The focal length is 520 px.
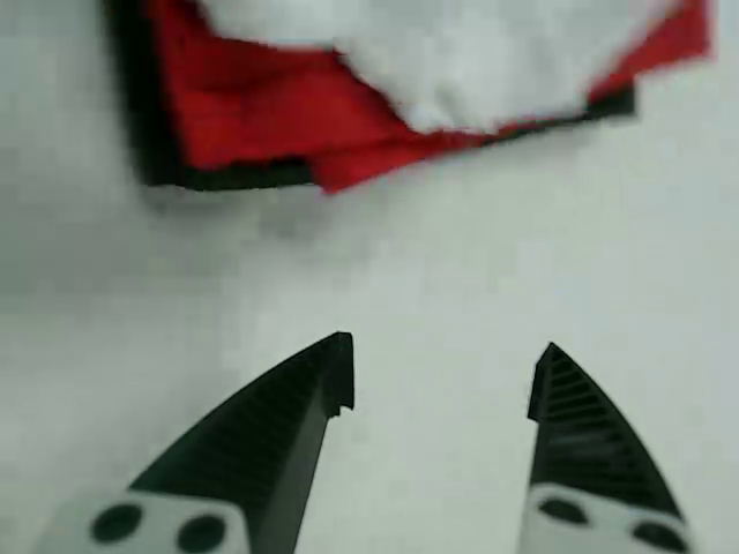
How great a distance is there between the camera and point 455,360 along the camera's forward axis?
184 millimetres

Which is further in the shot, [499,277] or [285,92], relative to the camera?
[499,277]

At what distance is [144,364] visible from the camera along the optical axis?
0.152 m

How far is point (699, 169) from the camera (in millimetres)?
203

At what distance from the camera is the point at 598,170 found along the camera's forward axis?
0.622 feet

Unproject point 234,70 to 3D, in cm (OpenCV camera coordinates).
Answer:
(-3.2, -4.6, 11.7)

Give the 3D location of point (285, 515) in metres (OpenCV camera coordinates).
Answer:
(-0.016, 0.041, 0.090)

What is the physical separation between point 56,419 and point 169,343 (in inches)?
1.44

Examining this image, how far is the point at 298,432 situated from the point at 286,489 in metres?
0.011

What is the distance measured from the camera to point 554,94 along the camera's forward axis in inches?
4.87

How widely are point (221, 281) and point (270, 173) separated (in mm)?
37

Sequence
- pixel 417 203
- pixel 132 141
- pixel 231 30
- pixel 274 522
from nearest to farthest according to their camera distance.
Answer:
pixel 274 522 → pixel 231 30 → pixel 132 141 → pixel 417 203

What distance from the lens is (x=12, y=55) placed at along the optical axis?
0.435ft

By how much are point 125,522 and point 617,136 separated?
0.621 feet

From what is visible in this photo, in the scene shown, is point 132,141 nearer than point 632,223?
Yes

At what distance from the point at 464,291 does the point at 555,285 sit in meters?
0.037

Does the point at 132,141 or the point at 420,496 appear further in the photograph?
the point at 420,496

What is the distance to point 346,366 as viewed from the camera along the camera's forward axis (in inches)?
4.97

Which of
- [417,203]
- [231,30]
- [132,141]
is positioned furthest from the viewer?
[417,203]

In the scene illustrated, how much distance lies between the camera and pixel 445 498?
190 millimetres

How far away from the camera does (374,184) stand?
0.166 metres

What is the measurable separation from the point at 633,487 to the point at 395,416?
0.343ft

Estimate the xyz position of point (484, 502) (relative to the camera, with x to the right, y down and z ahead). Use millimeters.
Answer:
(39, 84, 195)
